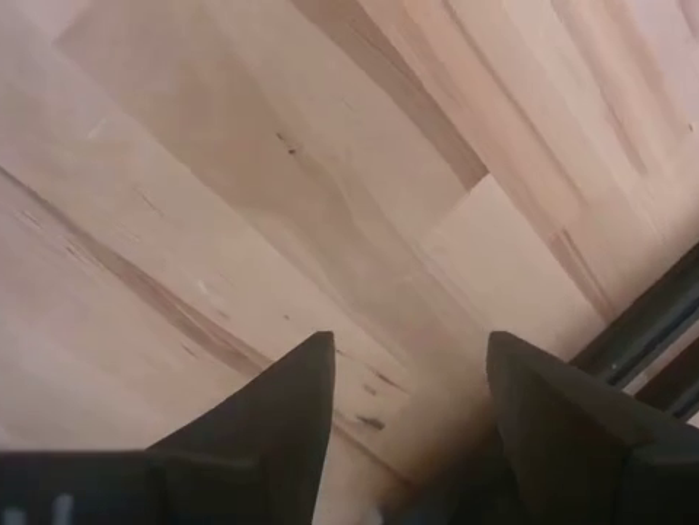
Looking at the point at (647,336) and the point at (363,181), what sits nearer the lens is the point at (363,181).
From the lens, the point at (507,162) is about 213 millimetres away.
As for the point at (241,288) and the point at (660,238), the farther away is the point at (660,238).
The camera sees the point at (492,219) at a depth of 220 millimetres.
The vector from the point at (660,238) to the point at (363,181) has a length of 164 millimetres.
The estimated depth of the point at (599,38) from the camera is 203 millimetres.
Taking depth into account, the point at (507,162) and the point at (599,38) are 67 millimetres apart.
